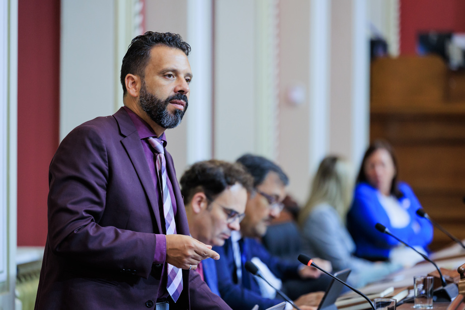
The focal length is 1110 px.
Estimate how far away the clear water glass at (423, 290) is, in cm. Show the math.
Opposite edges: (423, 276), (423, 308)
Real size across the line of sight ~ 11.6 cm
Size in pixels = 308 - 276 = 32 px
Depth = focal length * real size / size in pixels = 1110 * 11.6 / 32 = 402.4 cm
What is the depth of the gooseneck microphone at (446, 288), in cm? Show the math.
Opposite edges: (377, 223), (451, 300)
Real size across the line of sight ~ 40.1 cm
Size in pixels = sqrt((451 - 377)**2 + (300 - 223)**2) = 107 px
Depth = focal length * real size / size in pixels = 1110 * 40.1 / 107 = 416.0 cm
